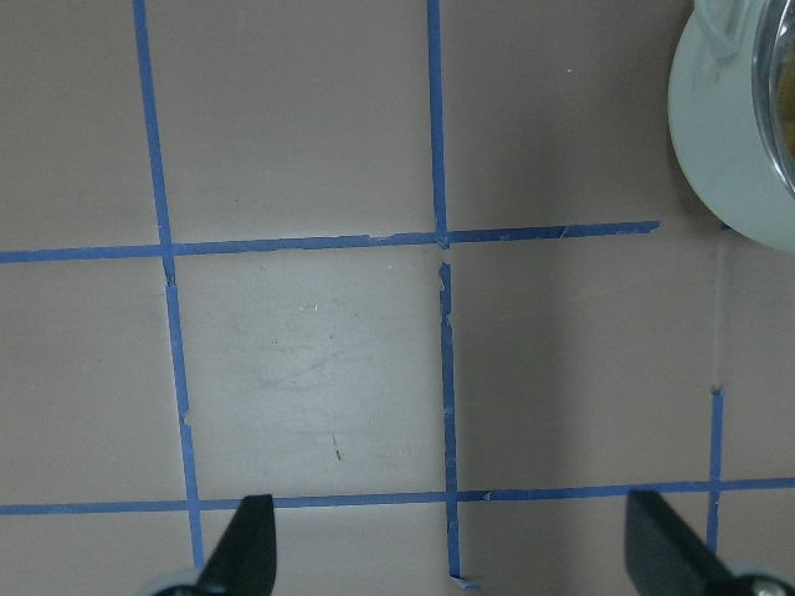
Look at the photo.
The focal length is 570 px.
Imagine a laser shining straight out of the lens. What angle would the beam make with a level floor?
about 80 degrees
